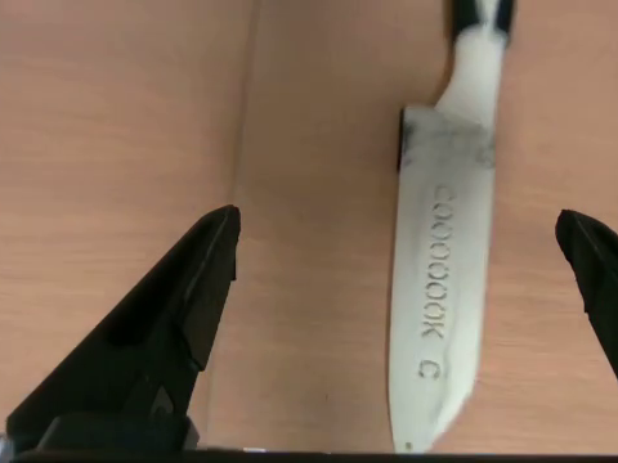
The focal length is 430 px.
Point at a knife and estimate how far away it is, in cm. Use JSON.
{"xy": [447, 145], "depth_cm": 19.6}
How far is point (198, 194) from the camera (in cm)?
19.5
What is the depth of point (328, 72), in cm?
20.6
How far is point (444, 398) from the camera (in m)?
0.19
